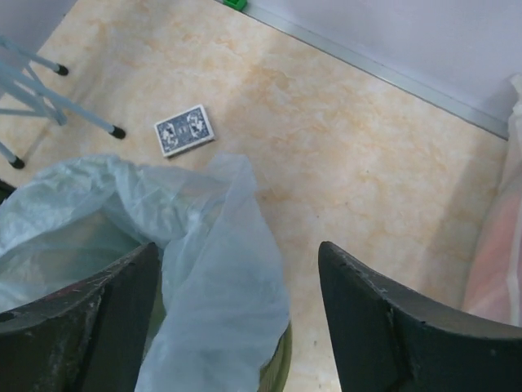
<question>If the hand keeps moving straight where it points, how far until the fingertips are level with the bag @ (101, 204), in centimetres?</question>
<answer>Estimated 9.6 cm.</answer>
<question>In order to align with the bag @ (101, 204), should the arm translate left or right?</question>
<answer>Left, that's it.</answer>
